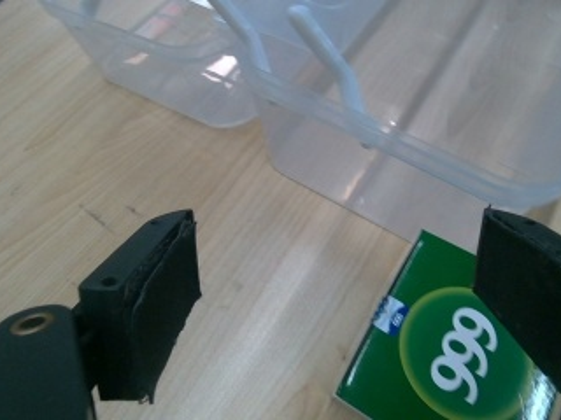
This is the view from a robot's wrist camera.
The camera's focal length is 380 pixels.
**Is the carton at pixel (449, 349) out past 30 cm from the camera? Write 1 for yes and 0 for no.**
0

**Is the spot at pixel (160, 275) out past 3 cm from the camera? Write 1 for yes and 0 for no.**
1

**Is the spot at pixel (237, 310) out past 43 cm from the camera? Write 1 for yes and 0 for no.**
0

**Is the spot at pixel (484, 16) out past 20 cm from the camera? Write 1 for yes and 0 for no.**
1

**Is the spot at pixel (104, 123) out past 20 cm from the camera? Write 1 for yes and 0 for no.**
1

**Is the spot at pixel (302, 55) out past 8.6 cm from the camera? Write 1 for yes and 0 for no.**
1

